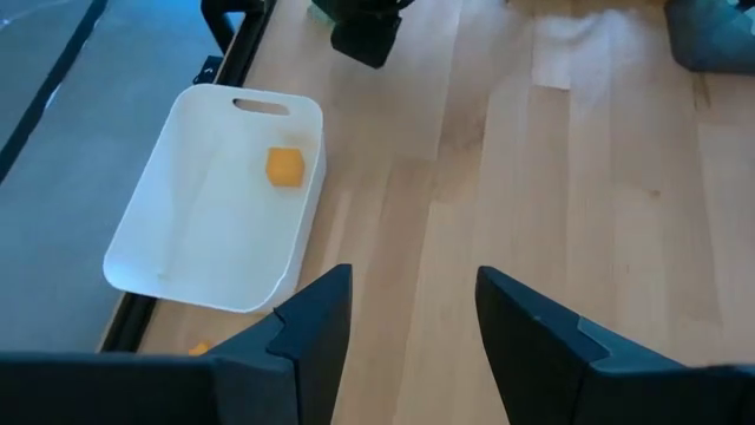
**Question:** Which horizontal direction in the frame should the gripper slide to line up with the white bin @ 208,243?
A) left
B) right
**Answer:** A

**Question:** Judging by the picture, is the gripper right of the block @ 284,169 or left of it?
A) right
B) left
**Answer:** A

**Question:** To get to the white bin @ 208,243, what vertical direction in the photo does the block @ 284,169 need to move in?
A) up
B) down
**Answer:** B

